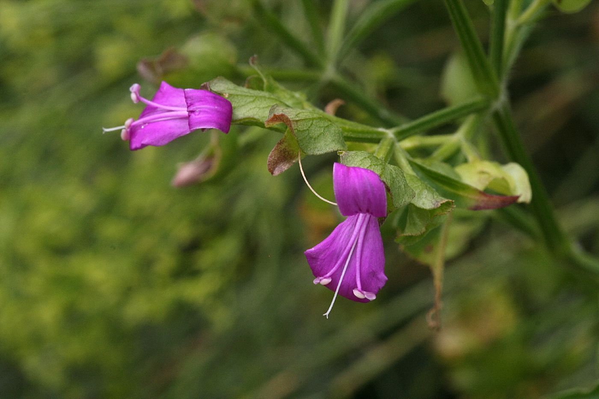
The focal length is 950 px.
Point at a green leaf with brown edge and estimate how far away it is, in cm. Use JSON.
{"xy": [460, 188], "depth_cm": 16.0}
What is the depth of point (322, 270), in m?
0.15
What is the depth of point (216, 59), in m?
0.21
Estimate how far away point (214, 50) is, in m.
0.21
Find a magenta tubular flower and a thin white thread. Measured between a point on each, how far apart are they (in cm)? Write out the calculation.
Magenta tubular flower: at (353, 237), depth ≈ 14.3 cm
Thin white thread: at (341, 279), depth ≈ 14.5 cm
Difference in the image plane ≈ 0.7 cm
Depth difference = 14.5 - 14.3 = 0.2 cm
Straight-line distance = sqrt(difference in the image plane^2 + depth difference^2) = sqrt(0.7^2 + 0.2^2) = 0.7 cm
